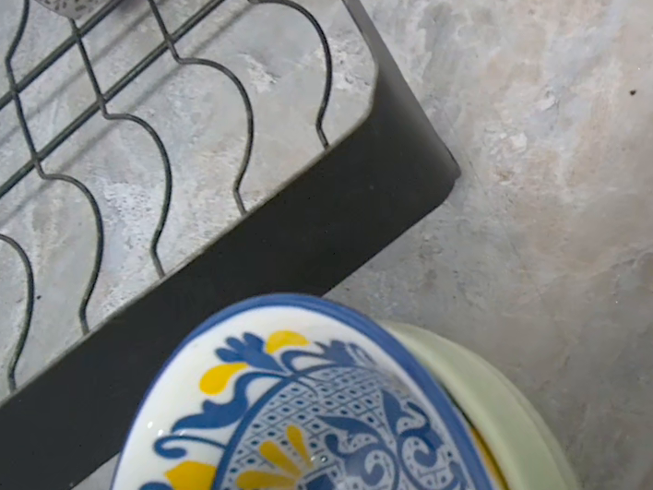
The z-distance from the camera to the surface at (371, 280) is 220 millimeters.
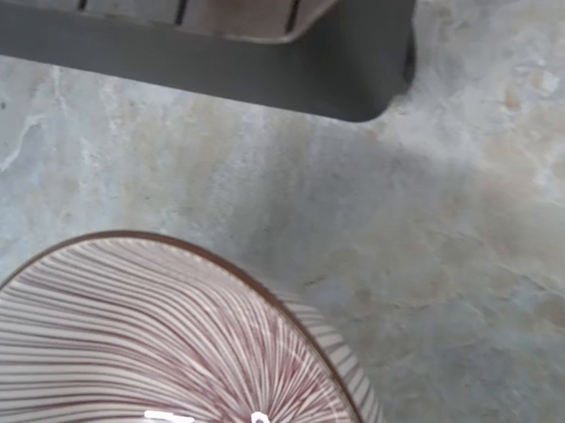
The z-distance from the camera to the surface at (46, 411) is 138 millimeters.
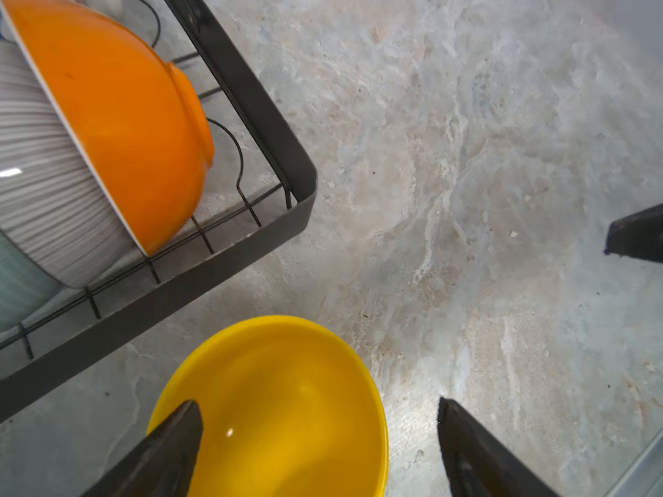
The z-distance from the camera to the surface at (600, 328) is 240 millimeters.
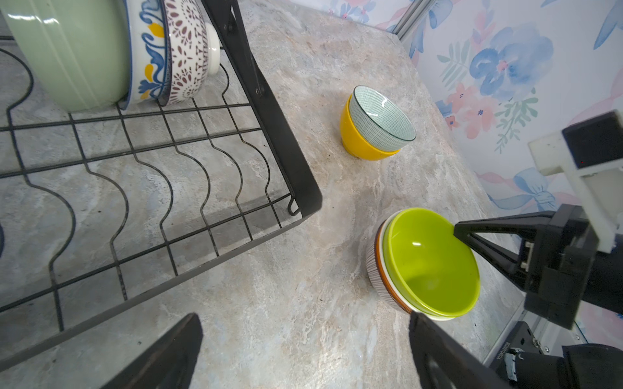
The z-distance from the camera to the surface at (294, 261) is 253 millimeters.
